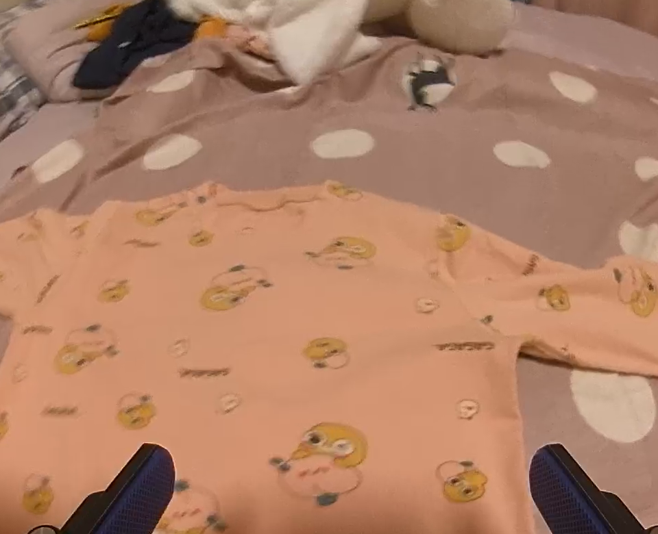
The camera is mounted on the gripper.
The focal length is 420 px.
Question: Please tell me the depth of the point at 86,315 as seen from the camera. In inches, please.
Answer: ~10.6 in

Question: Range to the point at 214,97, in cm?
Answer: ~52.5 cm

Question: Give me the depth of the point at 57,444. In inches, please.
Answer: ~7.7 in

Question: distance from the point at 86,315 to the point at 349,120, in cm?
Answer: ~35.0 cm

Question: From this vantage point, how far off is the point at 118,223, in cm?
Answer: ~34.5 cm

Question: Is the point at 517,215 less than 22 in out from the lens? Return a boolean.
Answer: true

